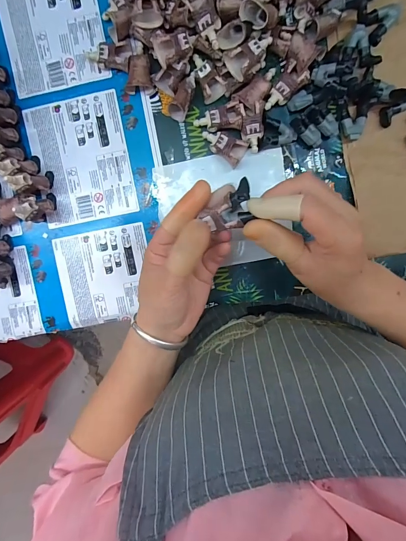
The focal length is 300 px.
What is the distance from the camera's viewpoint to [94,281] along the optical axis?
349mm

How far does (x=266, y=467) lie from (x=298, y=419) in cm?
3.7

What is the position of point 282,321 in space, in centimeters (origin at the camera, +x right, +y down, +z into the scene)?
(7.3, 4.7, 28.8)

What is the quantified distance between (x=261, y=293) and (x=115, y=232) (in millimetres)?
178

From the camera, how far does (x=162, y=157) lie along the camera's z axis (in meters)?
0.329

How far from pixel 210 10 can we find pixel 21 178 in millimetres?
241

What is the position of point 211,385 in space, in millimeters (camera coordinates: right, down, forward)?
(6, 83, 225)

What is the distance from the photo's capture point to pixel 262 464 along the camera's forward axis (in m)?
0.179

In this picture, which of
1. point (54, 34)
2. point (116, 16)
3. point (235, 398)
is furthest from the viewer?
point (54, 34)

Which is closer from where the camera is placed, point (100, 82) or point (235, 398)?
point (235, 398)

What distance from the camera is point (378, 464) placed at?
16.9cm

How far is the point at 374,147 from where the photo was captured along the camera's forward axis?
32.2cm

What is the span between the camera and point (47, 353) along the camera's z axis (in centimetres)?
104.4

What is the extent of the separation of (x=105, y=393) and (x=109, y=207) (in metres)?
0.198

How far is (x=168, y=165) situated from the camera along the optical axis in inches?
13.01

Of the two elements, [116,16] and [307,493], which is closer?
[307,493]

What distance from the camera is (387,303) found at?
0.858 ft

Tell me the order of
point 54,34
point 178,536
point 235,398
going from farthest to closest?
point 54,34 → point 235,398 → point 178,536

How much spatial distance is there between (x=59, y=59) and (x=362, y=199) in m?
0.359

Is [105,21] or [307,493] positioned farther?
[105,21]

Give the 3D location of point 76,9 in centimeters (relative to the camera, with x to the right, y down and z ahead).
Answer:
(-13.7, -28.1, 30.8)

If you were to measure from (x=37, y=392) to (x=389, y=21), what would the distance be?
118.3 centimetres

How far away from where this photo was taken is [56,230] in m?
0.343
